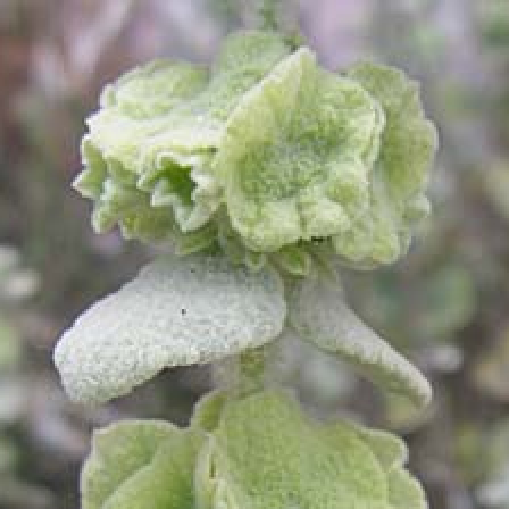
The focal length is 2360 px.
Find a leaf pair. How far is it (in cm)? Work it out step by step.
Location: (214, 330)
Endpoints: (64, 335), (382, 339)
Span in the image = √((382 - 64)² + (339 - 335)²) = 318 px
Actual span ≈ 2.8 cm
Depth = focal length × actual span / span in the image = 2360 × 2.8 / 318 = 20.8 cm
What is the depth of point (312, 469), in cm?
22.4
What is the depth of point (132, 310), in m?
0.208
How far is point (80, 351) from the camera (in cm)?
20.5
